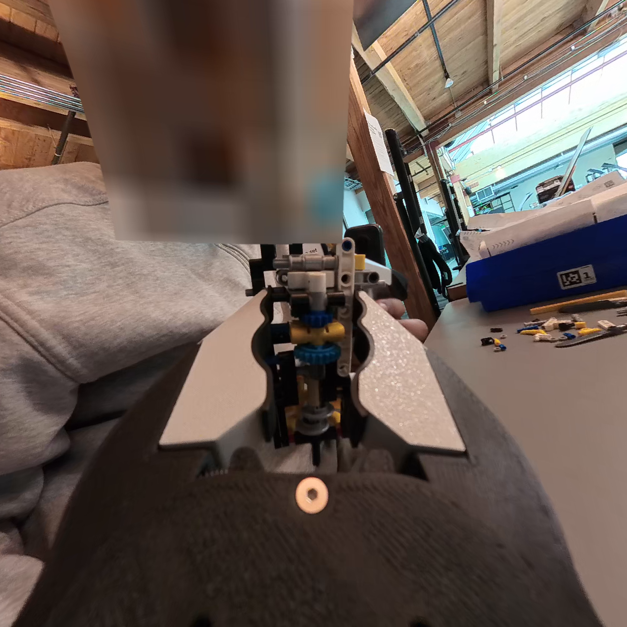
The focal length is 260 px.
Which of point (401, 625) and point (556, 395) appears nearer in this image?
point (401, 625)

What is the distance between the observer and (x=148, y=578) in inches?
1.59

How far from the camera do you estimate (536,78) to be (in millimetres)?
4276

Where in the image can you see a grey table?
[508,424]

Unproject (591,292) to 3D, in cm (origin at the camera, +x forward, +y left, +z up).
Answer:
(41.5, -43.8, 3.3)

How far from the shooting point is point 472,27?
135.13 inches

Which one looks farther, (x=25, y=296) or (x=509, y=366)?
(x=509, y=366)

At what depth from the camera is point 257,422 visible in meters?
0.070

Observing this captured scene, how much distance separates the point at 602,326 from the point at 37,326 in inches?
20.14

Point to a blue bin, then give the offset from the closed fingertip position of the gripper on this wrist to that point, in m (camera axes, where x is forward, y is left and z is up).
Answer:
(542, 268), offset (0.285, -0.382, 0.061)

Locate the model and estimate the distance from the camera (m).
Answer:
(317, 332), 0.121 m

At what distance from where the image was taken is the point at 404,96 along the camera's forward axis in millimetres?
3891

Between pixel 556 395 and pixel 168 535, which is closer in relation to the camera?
pixel 168 535

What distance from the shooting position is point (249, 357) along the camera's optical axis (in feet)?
0.285

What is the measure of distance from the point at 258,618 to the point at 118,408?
251 millimetres

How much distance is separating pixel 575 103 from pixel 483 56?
1.825 m

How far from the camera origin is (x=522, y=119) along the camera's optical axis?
15.761 ft

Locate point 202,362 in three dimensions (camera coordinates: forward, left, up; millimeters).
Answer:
(85, 36, -16)

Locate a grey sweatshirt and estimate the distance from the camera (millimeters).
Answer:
[85,288], 189 millimeters

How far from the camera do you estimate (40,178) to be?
21.4 centimetres

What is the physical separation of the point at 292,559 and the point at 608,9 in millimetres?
6646
